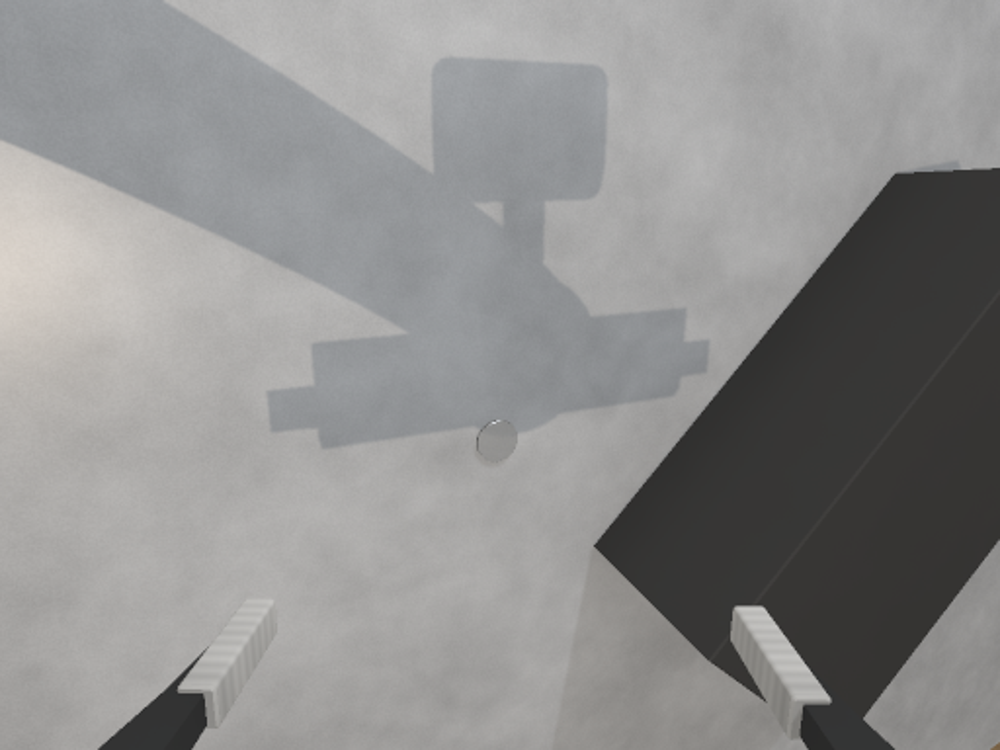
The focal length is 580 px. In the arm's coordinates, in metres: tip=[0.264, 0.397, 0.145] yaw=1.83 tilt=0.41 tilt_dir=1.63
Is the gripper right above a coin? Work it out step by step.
Coin: at (497, 440)
Where the gripper would land: (389, 432)
Gap right in the image ≈ 0.045 m
Gap up in the image ≈ -0.010 m
Image right, in the arm's axes = (cos(yaw), sin(yaw)) = (cos(1.83), sin(1.83)) = (-0.256, 0.967)
Image up, in the arm's axes = (-sin(yaw), cos(yaw)) = (-0.967, -0.256)
Move = gap right × image right + gap up × image up = 0.045 × (-0.256, 0.967) + (-0.010) × (-0.967, -0.256) = (-0.002, 0.046) m
New position = tip + move = (0.264, 0.397) + (-0.002, 0.046) = (0.262, 0.443) m
Distance to move = √((-0.002)² + 0.046²) = 0.046 m
Lined up (within 0.02 m)? 0.046 ≥ 0.02, so no
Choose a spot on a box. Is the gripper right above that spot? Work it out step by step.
Box: at (844, 452)
Where the gripper would land: (389, 432)
Gap right in the image ≈ 0.161 m
Gap up in the image ≈ -0.005 m
Image right, in the arm's axes = (cos(yaw), sin(yaw)) = (cos(1.83), sin(1.83)) = (-0.256, 0.967)
Image up, in the arm's axes = (-sin(yaw), cos(yaw)) = (-0.967, -0.256)
Move = gap right × image right + gap up × image up = 0.161 × (-0.256, 0.967) + (-0.005) × (-0.967, -0.256) = (-0.036, 0.157) m
New position = tip + move = (0.264, 0.397) + (-0.036, 0.157) = (0.228, 0.554) m
Distance to move = √((-0.036)² + 0.157²) = 0.161 m
Lined up (within 0.02 m)? 0.161 ≥ 0.02, so no
